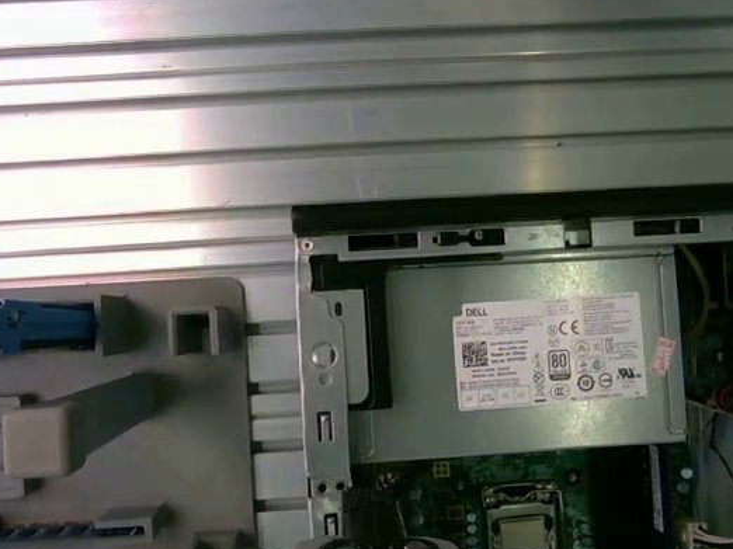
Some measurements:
From the surface at (x=405, y=146) to the surface at (x=253, y=508) it is 26.5 cm.
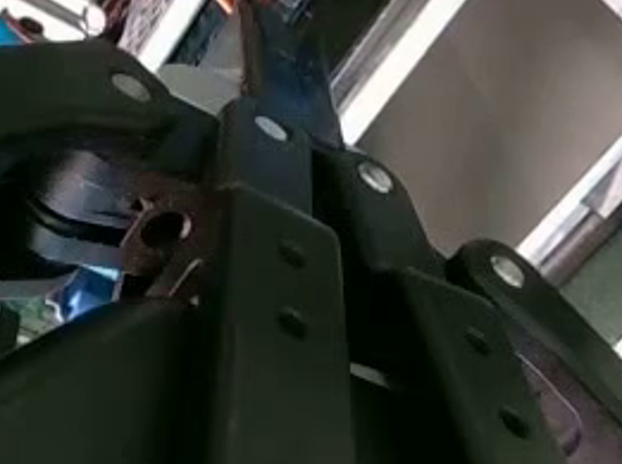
From the surface at (x=542, y=84) to the surface at (x=346, y=384) it is 17.4 cm.
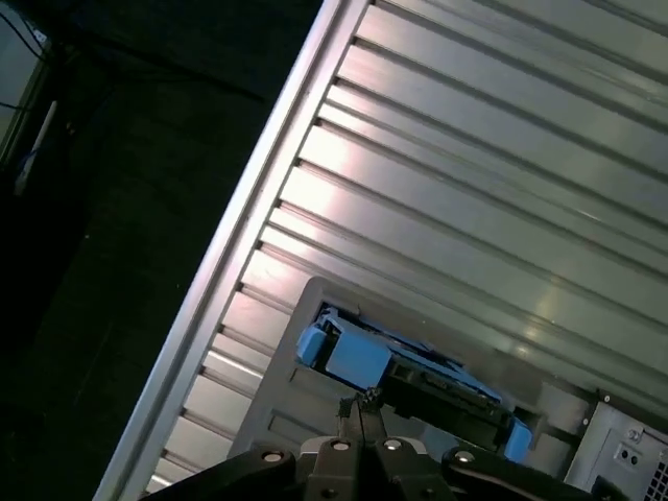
From the surface at (x=458, y=247) to the surface at (x=520, y=270) it is 5.6 cm.
